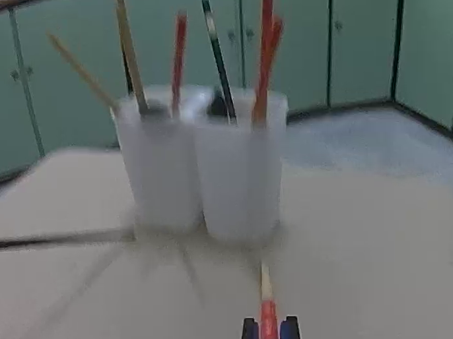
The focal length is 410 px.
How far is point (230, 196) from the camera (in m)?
0.34
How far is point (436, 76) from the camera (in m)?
1.76
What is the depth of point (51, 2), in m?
1.22
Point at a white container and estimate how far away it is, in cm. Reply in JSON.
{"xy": [240, 159], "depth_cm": 31.5}
